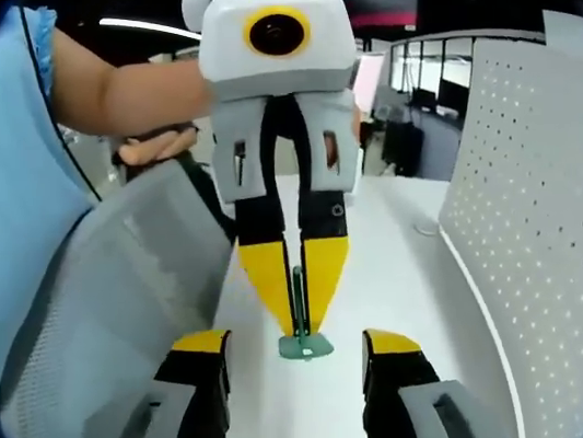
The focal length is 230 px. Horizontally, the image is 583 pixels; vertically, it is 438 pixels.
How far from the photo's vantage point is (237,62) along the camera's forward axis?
88 mm

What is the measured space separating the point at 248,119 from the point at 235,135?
1.1cm

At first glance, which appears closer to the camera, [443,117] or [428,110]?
[443,117]

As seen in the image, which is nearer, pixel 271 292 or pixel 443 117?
pixel 271 292

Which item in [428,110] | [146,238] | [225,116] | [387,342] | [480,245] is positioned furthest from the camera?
[428,110]

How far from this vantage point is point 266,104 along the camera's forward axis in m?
0.117

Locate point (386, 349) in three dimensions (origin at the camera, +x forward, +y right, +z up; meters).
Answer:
(0.083, 0.041, -0.057)

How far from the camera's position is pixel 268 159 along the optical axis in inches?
4.69

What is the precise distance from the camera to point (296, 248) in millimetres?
373

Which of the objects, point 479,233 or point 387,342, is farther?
point 479,233

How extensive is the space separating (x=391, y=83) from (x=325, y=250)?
18.536 ft

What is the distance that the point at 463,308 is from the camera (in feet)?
0.823

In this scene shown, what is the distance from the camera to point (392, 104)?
3363mm

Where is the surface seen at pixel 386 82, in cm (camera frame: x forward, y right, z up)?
(384.4, 191.5, 279.2)

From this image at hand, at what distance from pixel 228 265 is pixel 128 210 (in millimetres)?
181

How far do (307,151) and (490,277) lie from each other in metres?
0.325

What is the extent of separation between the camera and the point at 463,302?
25.9 centimetres

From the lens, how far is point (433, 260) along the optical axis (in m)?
0.335

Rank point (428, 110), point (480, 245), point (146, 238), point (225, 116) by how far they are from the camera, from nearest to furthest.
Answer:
point (225, 116)
point (146, 238)
point (480, 245)
point (428, 110)

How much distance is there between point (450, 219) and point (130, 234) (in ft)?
1.630

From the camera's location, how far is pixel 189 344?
3.34 inches

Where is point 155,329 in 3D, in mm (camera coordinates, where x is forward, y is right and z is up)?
(203, -150, -120)

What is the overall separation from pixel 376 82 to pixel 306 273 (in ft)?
2.406
